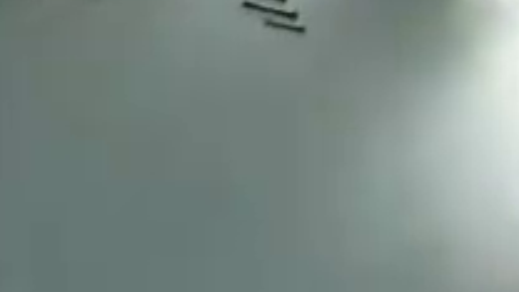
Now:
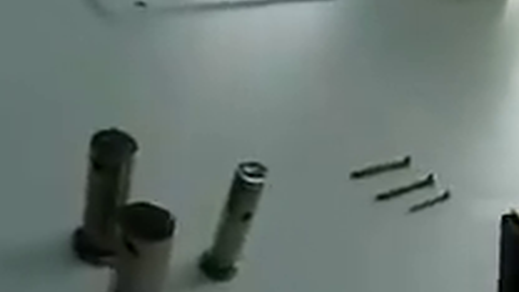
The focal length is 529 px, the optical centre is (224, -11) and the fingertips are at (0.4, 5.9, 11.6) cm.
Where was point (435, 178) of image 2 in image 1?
[299, 16]
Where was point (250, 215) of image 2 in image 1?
out of view
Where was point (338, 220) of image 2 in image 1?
[207, 3]
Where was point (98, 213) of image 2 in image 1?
out of view
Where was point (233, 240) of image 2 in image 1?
out of view
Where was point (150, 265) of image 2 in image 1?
out of view
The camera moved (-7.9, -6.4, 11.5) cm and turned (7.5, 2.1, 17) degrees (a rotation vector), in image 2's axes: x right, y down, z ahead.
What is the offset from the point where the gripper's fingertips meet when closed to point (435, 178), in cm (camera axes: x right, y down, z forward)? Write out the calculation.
Match in image 1: (299, 16)
Lens distortion: too large to triangulate
Estimated depth ≈ 31.8 cm
Right of the camera ≈ 14.1 cm
Down from the camera ≈ 12.6 cm
From the fingertips = (right, down, depth) - fingertips = (14.1, 12.6, 31.8) - (0.4, 5.9, 11.6) = (13.7, 6.7, 20.2) cm
Would closing now pinch that exact spot? no
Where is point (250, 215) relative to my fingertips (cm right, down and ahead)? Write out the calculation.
Match in image 1: out of view, so can't triangulate
Estimated depth ≈ 20.5 cm
Right of the camera ≈ 1.1 cm
Down from the camera ≈ 9.4 cm
From the fingertips = (right, down, depth) - fingertips = (1.1, 9.4, 20.5) - (0.4, 5.9, 11.6) = (0.7, 3.5, 8.9) cm
Would closing now pinch that exact spot? no
